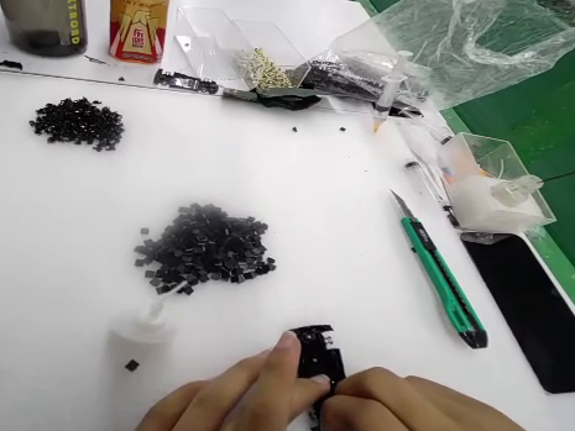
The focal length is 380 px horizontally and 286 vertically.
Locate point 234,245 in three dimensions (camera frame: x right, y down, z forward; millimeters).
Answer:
(-38, 27, 275)

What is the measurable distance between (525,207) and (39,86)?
0.460m

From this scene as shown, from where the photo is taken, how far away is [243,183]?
0.314 meters

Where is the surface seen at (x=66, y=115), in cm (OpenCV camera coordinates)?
(-18.6, -11.1, 29.1)

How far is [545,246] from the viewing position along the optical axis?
1.428ft

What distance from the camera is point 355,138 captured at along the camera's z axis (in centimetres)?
39.8

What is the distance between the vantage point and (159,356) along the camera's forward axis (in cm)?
22.6

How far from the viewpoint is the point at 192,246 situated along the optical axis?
0.265m

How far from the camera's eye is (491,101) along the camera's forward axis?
627 millimetres

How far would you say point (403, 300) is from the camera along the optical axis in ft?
0.991

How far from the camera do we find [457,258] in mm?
342

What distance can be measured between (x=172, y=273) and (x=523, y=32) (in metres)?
0.443

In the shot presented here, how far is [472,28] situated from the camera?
28.7 centimetres

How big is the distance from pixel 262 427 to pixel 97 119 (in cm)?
29.3

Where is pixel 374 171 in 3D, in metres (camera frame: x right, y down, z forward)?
(0.082, -0.057, 0.376)
